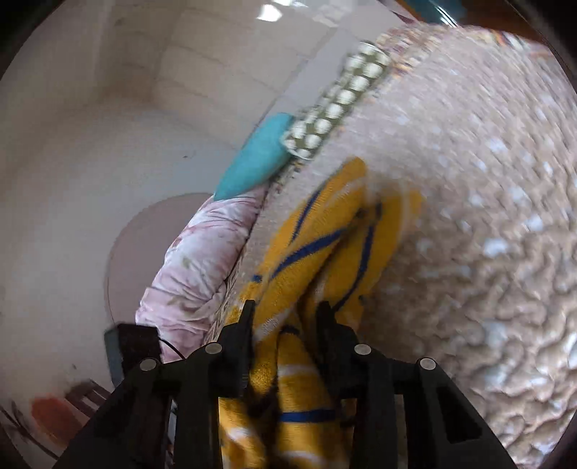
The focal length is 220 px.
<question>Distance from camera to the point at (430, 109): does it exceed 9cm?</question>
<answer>yes</answer>
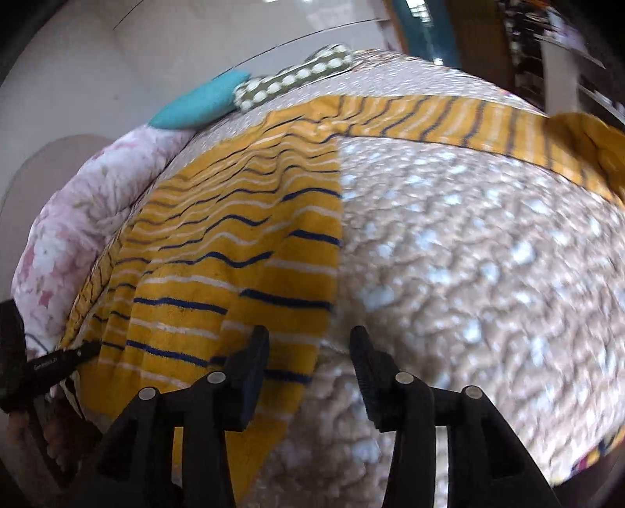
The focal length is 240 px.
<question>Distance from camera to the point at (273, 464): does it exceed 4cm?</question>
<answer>yes</answer>
